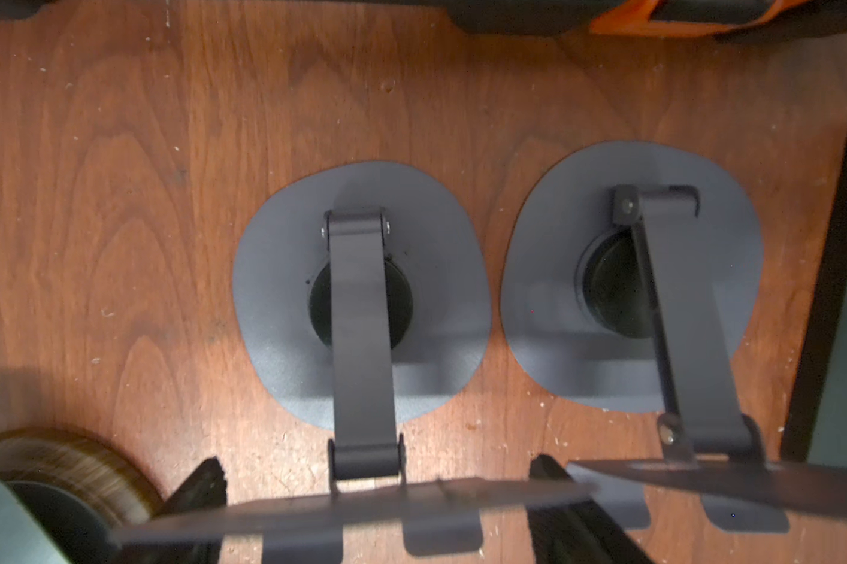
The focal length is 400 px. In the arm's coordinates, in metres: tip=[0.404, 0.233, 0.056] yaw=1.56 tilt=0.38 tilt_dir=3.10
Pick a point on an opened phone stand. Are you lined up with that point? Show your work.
Opened phone stand: pixel (359, 299)
Going straight down, the gripper lands at: (382, 479)
Gap right in the picture ≈ -0.007 m
Gap up in the picture ≈ 0.037 m
Picture right, in the arm's axes = (cos(yaw), sin(yaw)) = (cos(1.56), sin(1.56)) = (0.011, 1.000)
Picture up, in the arm's axes = (-sin(yaw), cos(yaw)) = (-1.000, 0.011)
Move = gap right × picture right + gap up × picture up = -0.007 × (0.011, 1.000) + 0.037 × (-1.000, 0.011) = (-0.037, -0.007) m
New position = tip + move = (0.404, 0.233) + (-0.037, -0.007) = (0.367, 0.226) m
Distance to move = √((-0.037)² + (-0.007)²) = 0.038 m
Lined up (within 0.02 m)? 0.038 ≥ 0.02, so no
